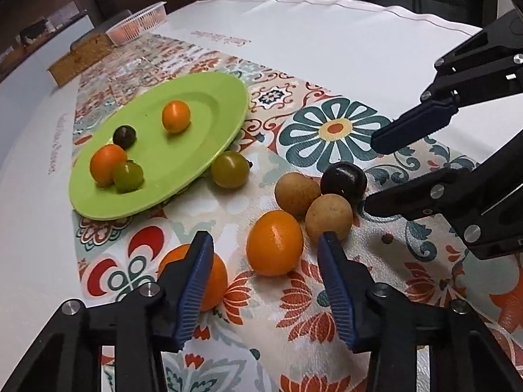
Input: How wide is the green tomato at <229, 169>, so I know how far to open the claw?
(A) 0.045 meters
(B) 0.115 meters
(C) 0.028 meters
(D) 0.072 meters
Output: C
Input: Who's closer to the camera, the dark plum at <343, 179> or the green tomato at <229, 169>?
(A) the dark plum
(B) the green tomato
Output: A
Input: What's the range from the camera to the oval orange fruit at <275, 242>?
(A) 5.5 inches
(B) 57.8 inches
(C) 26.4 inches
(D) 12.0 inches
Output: A
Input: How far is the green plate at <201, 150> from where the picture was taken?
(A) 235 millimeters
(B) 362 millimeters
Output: A
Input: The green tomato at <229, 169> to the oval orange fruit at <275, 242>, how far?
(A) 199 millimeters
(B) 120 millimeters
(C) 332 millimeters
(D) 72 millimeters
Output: D
